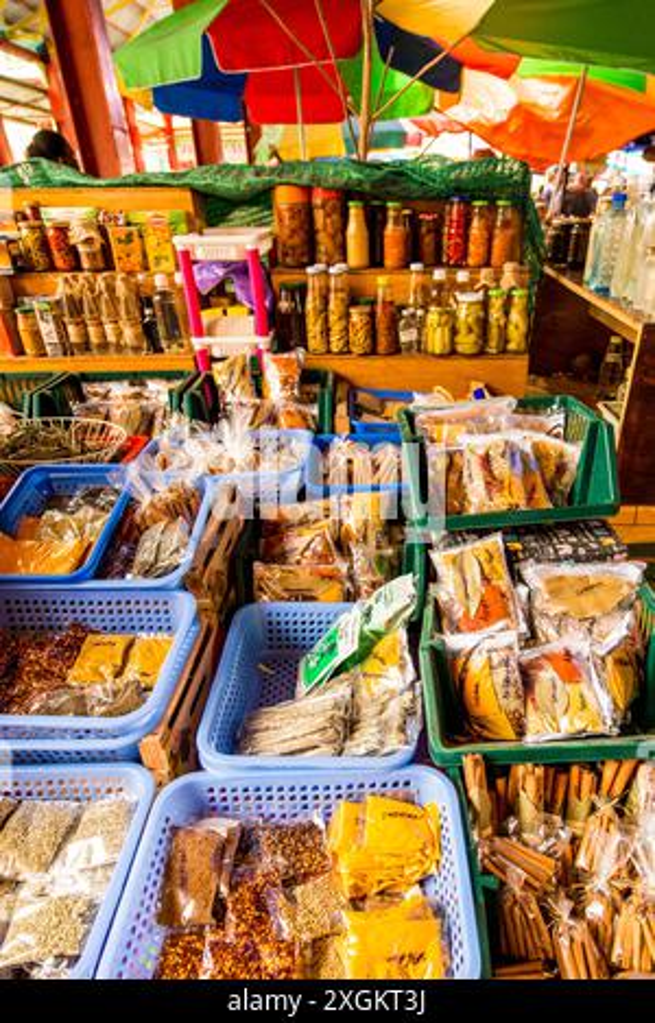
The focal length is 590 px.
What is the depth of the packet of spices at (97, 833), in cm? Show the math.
Edge pixels: (120, 795), (80, 871)
Actual size ~ 15.1 cm
Size in the image = sqrt((120 - 80)**2 + (871 - 795)**2) = 86 px
Depth = focal length * actual size / size in the image = 590 * 15.1 / 86 = 103.6 cm
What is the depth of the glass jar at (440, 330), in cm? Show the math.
Edge pixels: (439, 306), (438, 356)
Actual size ~ 21.3 cm
Size in the image = sqrt((439 - 438)**2 + (356 - 306)**2) = 50 px
Depth = focal length * actual size / size in the image = 590 * 21.3 / 50 = 251.3 cm
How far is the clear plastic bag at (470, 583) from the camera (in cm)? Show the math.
Edge pixels: (465, 541), (486, 631)
Actual size ~ 20.3 cm
Size in the image = sqrt((486 - 465)**2 + (631 - 541)**2) = 92 px
Depth = focal length * actual size / size in the image = 590 * 20.3 / 92 = 130.2 cm
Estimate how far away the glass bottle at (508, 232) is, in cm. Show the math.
Edge pixels: (505, 202), (500, 269)
Actual size ~ 28.4 cm
Size in the image = sqrt((505 - 500)**2 + (269 - 202)**2) = 67 px
Depth = focal length * actual size / size in the image = 590 * 28.4 / 67 = 250.1 cm
